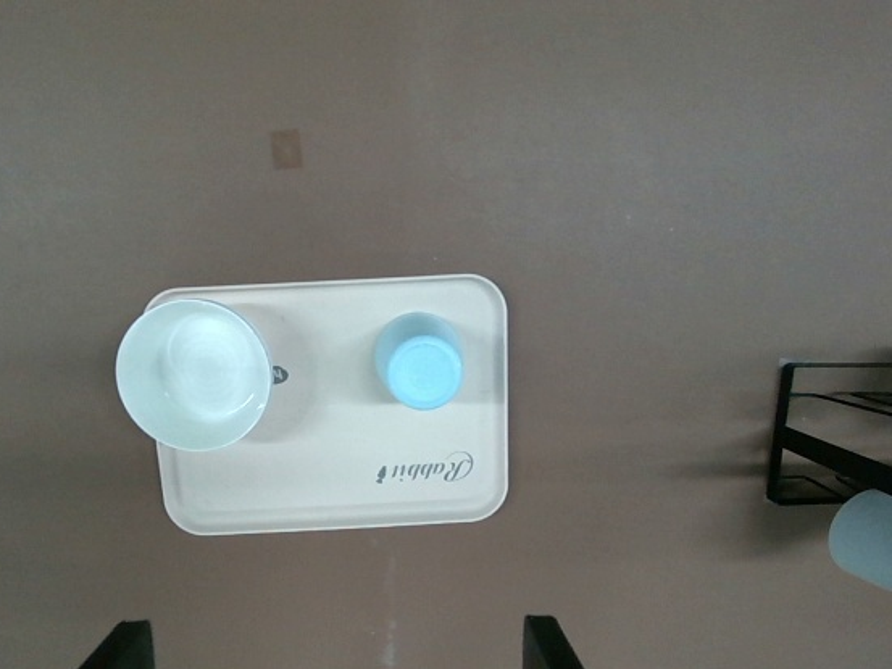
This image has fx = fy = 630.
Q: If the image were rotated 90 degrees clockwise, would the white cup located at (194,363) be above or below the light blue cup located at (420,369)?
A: above
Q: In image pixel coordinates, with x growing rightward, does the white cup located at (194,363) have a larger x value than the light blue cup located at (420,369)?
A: no
